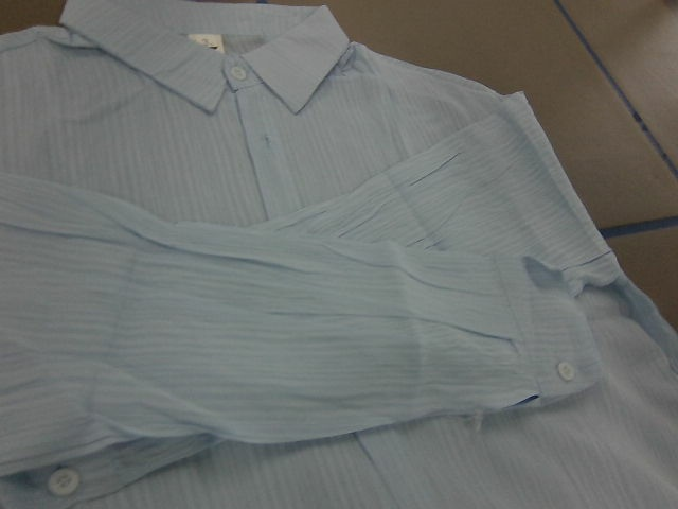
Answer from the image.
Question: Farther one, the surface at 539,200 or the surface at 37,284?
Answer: The surface at 539,200

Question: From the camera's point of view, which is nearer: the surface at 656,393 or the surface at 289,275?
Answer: The surface at 289,275

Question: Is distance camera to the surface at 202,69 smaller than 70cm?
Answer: Yes

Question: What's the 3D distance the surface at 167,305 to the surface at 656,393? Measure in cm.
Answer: 34.7cm

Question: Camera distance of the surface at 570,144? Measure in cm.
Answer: 48.3cm

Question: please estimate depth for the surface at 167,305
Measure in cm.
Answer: 27.7cm

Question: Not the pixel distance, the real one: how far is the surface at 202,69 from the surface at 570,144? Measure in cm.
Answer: 34.9cm

